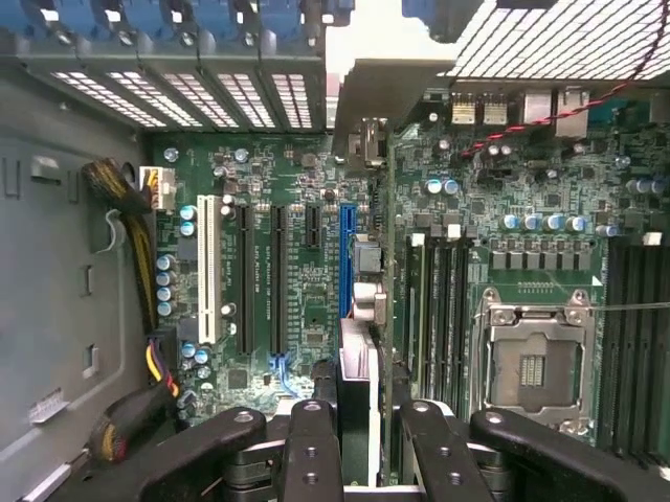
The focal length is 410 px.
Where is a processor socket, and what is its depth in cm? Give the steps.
Position in the image: (535, 361)
Edge pixels: (487, 356), (592, 358)
Size in pixels = sqrt((592 - 487)^2 + (358 - 356)^2) = 105 px
True size: about 6.6 cm
Distance = focal length * true size / size in pixels = 410 * 6.6 / 105 = 25.8 cm
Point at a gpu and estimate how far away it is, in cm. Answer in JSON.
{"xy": [357, 388], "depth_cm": 12.0}
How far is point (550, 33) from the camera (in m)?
0.158
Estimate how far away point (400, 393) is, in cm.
12.5
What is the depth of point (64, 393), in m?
0.174
